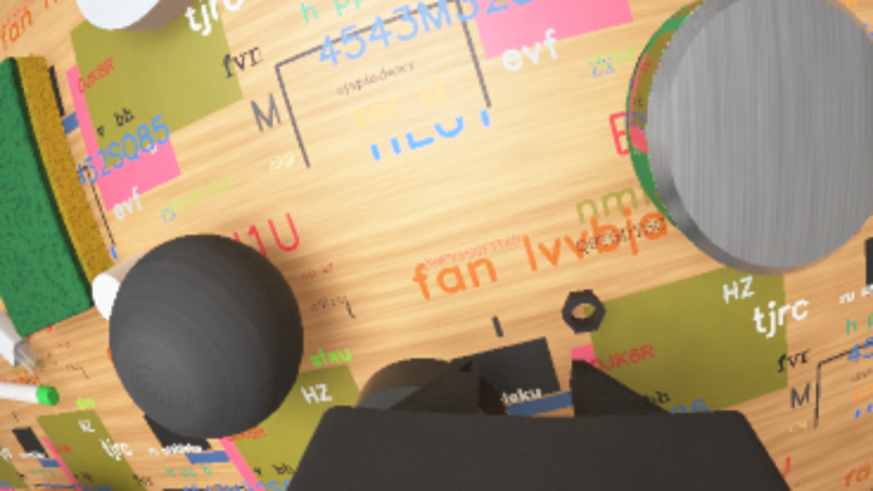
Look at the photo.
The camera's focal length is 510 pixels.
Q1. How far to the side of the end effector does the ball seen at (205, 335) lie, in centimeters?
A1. It's 8.6 cm to the left.

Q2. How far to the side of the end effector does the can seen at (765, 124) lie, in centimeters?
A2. It's 6.1 cm to the right.

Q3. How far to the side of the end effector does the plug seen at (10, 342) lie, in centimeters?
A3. It's 26.8 cm to the left.

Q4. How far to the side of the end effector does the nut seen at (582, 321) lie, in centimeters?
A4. It's 2.0 cm to the right.

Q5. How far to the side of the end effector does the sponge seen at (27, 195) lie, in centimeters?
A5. It's 19.9 cm to the left.

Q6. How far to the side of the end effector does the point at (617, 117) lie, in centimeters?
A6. It's 2.8 cm to the right.

